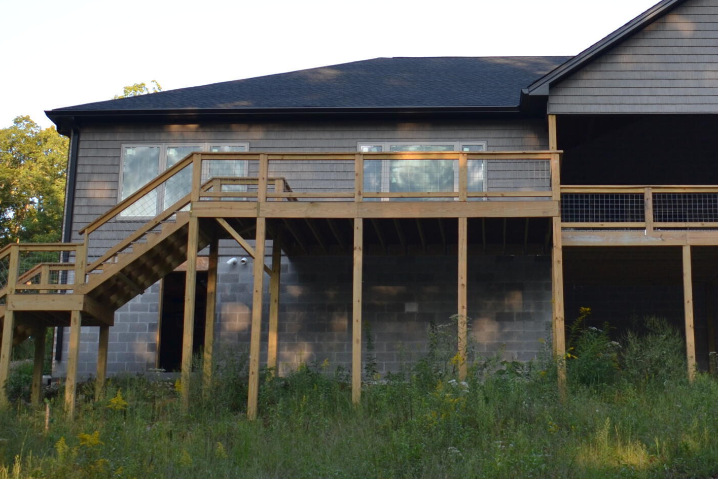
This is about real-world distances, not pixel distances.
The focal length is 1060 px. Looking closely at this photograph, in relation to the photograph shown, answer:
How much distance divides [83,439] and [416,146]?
1075cm

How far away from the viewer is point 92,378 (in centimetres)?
2122

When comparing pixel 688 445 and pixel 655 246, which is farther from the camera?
pixel 655 246

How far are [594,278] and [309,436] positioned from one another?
9036 millimetres

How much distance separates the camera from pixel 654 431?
14159 millimetres

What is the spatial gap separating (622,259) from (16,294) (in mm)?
10730

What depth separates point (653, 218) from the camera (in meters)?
19.5

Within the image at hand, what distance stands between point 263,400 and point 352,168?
5.27 meters

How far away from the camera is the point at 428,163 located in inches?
824

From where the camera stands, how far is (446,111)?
2117cm

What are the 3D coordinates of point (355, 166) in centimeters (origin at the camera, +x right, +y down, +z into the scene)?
(-4, -128, 1860)

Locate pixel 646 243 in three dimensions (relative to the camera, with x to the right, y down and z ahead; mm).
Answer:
(5266, 83, 19108)

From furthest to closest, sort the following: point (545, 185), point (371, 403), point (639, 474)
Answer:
point (545, 185) > point (371, 403) > point (639, 474)

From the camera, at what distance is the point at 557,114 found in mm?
19849

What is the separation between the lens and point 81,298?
58.3 feet

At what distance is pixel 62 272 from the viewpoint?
20865 mm

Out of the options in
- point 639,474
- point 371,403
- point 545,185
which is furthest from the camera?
point 545,185

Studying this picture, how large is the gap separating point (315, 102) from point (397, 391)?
722cm

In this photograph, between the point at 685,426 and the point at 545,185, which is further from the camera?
the point at 545,185

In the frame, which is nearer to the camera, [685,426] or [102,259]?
[685,426]

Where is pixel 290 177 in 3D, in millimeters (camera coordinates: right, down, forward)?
(-1316, -1228, 20963)

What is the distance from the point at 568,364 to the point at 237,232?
6511 millimetres

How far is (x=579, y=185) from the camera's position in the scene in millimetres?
20121
